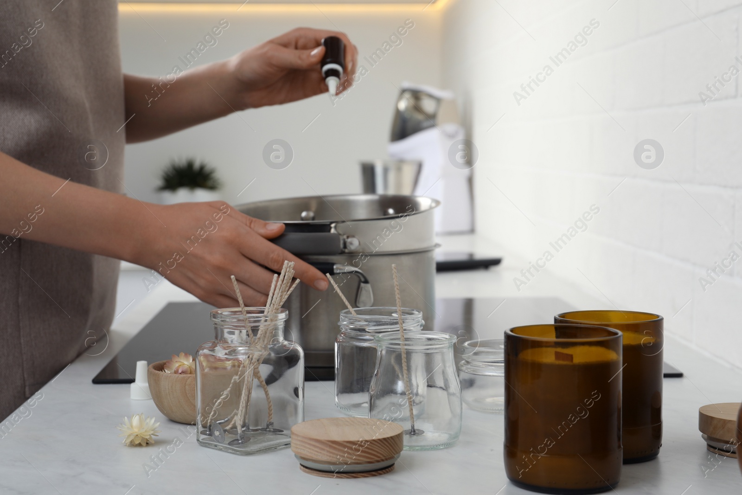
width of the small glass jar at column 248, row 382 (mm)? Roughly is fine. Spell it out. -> Eighty-nine millimetres
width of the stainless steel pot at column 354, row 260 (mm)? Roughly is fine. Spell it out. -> One hundred ninety-four millimetres
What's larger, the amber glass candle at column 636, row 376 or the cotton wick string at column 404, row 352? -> The cotton wick string
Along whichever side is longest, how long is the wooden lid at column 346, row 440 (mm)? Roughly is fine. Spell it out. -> Eighty-five millimetres
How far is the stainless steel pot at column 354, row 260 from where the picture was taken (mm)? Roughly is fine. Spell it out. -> One thousand seventy-six millimetres
